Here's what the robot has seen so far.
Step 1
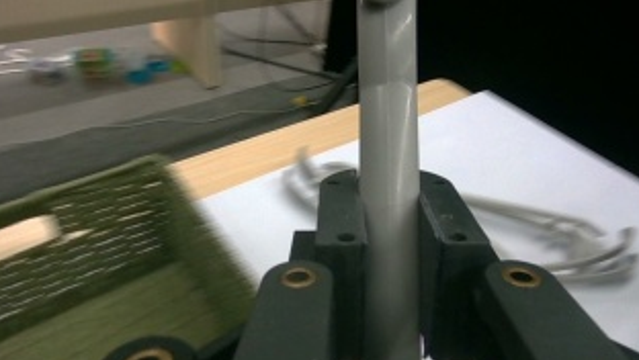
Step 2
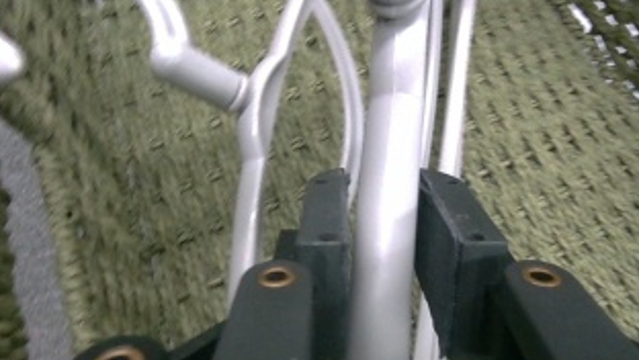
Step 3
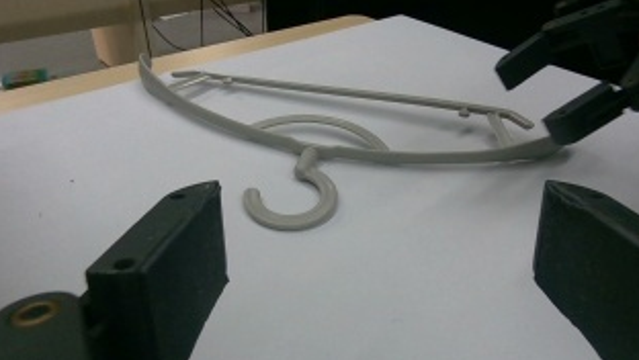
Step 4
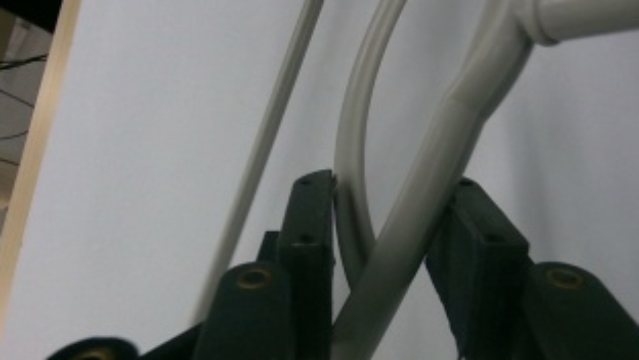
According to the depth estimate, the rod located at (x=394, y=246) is 9 cm from the camera.
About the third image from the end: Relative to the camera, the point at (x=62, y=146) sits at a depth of 15 cm.
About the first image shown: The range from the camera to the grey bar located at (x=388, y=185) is 9 cm.
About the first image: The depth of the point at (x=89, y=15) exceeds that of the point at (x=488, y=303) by 142 cm.
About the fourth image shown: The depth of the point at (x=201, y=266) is 26 cm.
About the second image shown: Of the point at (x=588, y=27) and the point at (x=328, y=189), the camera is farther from the point at (x=588, y=27).
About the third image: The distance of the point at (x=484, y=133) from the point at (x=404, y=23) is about 32 cm.
